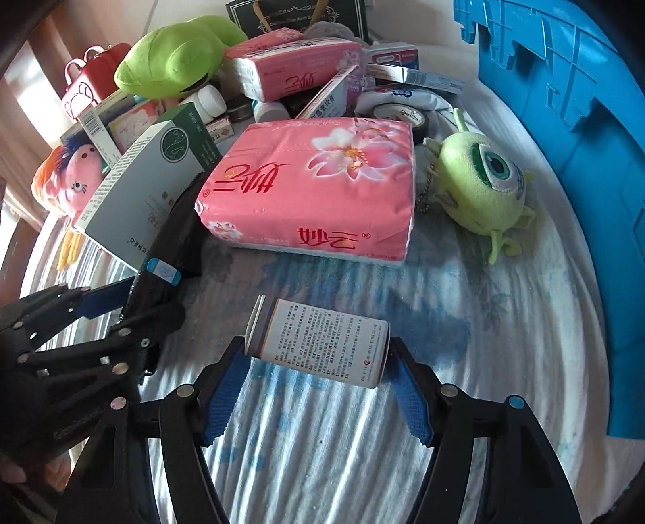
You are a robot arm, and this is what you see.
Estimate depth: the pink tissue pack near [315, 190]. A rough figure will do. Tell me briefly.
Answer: 11cm from the camera.
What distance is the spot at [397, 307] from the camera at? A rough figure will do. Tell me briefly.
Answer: Around 13cm.
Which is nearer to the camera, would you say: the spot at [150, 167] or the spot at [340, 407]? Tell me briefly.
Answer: Should be the spot at [340, 407].
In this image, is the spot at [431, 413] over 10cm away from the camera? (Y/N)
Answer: N
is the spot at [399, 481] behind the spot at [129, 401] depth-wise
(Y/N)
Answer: Y
